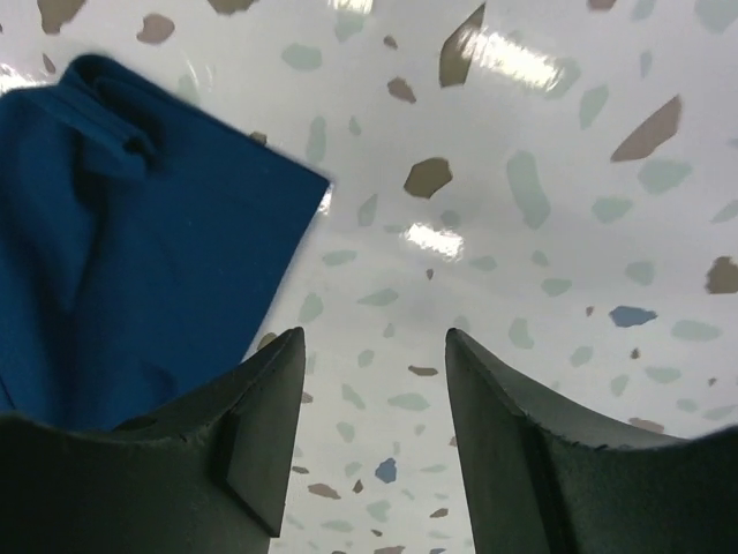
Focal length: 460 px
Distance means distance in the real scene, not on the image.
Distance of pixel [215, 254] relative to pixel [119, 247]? Around 4.2 cm.
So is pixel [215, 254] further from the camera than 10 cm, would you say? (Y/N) Y
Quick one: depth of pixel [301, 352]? The camera is 14.0 cm from pixel [301, 352].
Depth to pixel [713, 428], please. 22.9 cm, roughly.
